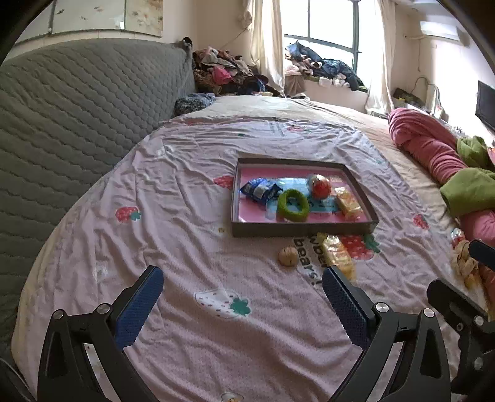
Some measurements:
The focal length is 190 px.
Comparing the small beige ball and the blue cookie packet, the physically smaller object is the small beige ball.
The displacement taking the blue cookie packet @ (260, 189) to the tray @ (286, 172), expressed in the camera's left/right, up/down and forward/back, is 7.8 centimeters right, 5.7 centimeters up and 9.3 centimeters forward.
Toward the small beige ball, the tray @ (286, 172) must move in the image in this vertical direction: down.
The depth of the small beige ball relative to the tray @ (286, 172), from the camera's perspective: closer.
